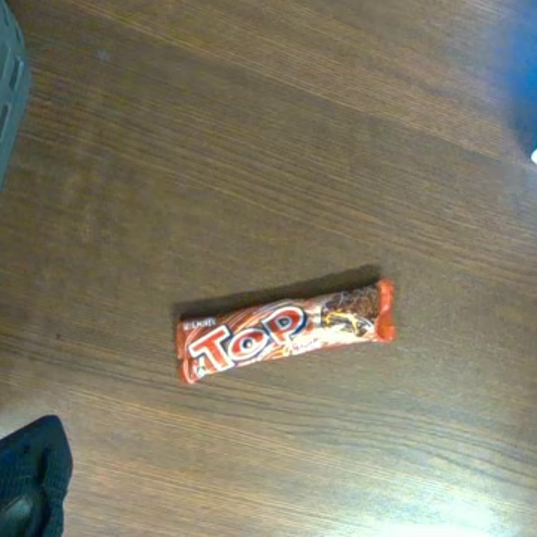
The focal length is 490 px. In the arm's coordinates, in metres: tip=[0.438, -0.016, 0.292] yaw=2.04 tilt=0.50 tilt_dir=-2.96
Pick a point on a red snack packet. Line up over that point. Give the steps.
Red snack packet: at (275, 330)
Going straight down, the gripper lands at: (254, 321)
Offset right in the picture: about 0.017 m
Offset up in the picture: about -0.007 m
Picture right, in the arm's axes = (cos(yaw), sin(yaw)) = (cos(2.04), sin(2.04)) = (-0.452, 0.892)
Picture up, in the arm's axes = (-sin(yaw), cos(yaw)) = (-0.892, -0.452)
Move = offset right * picture right + offset up * picture up = 0.017 * (-0.452, 0.892) + (-0.007) * (-0.892, -0.452) = (-0.001, 0.018) m
Goal = tip + move = (0.438, -0.016) + (-0.001, 0.018) = (0.437, 0.002) m
Distance to move = sqrt((-0.001)^2 + 0.018^2) = 0.018 m
Lined up already (within 0.02 m)? 0.018 < 0.02, so yes
